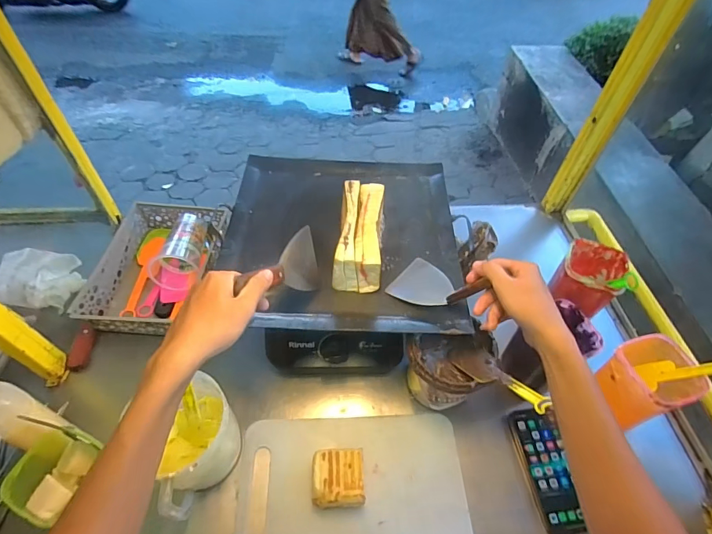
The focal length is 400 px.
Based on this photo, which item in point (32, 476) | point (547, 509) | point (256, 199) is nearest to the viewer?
point (32, 476)

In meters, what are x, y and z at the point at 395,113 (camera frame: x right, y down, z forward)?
(0.273, -1.062, 2.754)

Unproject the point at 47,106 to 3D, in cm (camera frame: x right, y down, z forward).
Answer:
(-50.2, -26.2, 64.9)

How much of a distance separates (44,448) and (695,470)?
0.927 meters

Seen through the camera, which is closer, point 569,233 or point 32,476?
point 32,476

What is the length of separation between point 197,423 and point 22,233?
0.587 m

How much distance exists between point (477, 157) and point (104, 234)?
2.094 meters

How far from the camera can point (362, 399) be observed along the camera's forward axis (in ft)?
2.143

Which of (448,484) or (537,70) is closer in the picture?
(448,484)

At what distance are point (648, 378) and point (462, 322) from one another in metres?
0.297

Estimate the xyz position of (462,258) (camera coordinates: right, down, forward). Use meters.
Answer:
(0.178, -0.014, 0.664)

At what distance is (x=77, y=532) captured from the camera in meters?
0.302

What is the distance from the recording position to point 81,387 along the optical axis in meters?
0.682

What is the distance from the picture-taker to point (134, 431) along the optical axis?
327 millimetres

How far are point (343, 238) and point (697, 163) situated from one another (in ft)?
6.673

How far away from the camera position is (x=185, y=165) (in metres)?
2.391

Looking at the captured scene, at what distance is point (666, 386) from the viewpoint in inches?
23.03

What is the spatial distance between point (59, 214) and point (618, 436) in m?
0.989

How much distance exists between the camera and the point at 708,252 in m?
1.403

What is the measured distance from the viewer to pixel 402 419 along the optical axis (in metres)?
0.638

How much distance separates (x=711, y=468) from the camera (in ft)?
1.935

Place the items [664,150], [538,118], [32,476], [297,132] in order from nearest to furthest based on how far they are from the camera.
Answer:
[32,476], [664,150], [538,118], [297,132]
